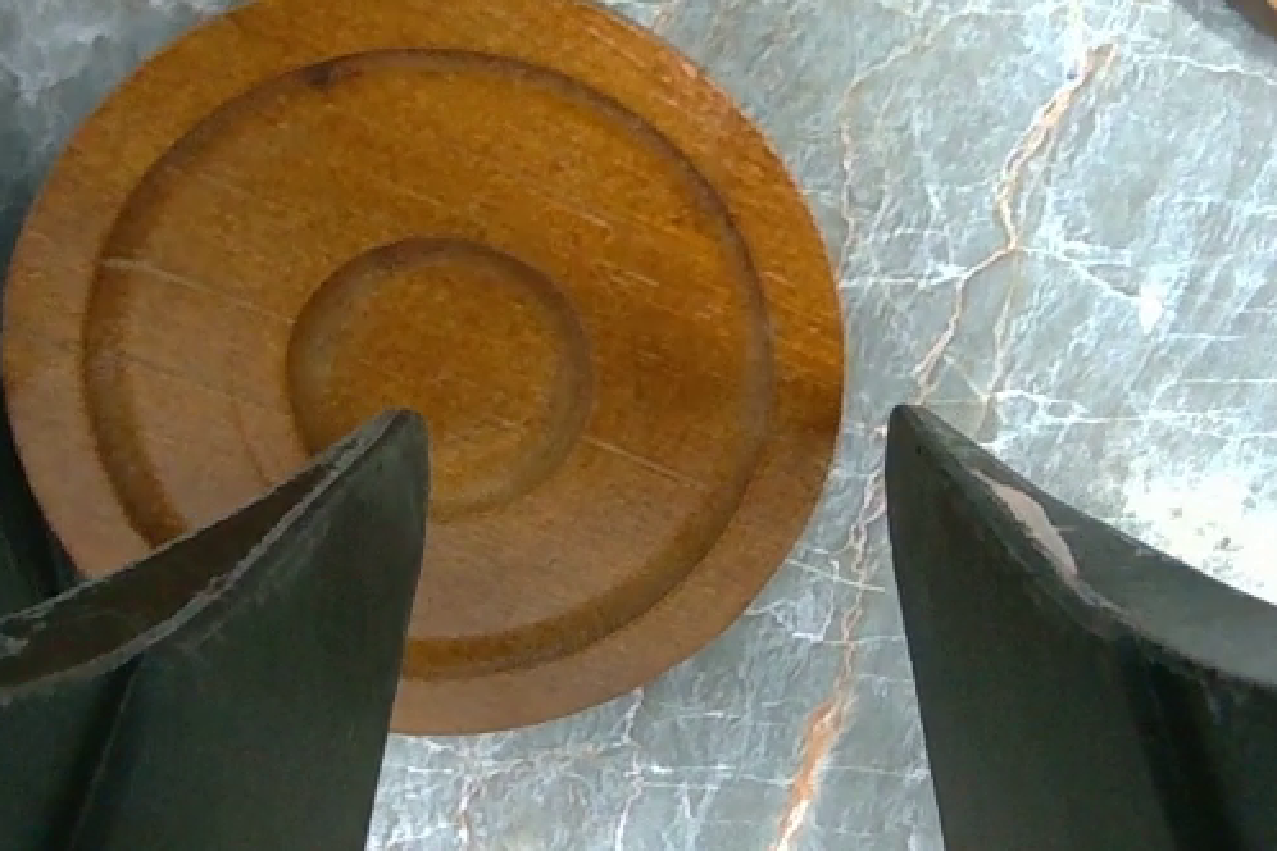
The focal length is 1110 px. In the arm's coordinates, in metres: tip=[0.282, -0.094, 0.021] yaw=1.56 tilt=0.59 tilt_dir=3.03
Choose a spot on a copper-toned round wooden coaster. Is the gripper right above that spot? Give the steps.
Copper-toned round wooden coaster: at (419, 201)
Spot straight below the gripper: (649, 419)
Gap right in the picture ≈ -0.029 m
Gap up in the picture ≈ 0.032 m
Picture right, in the arm's axes = (cos(yaw), sin(yaw)) = (cos(1.56), sin(1.56)) = (0.011, 1.000)
Picture up, in the arm's axes = (-sin(yaw), cos(yaw)) = (-1.000, 0.011)
Move = gap right × picture right + gap up × picture up = -0.029 × (0.011, 1.000) + 0.032 × (-1.000, 0.011) = (-0.032, -0.029) m
Target = tip + move = (0.282, -0.094) + (-0.032, -0.029) = (0.250, -0.123) m
Length of the move = √((-0.032)² + (-0.029)²) = 0.043 m
Lined up (within 0.02 m)? 0.043 ≥ 0.02, so no
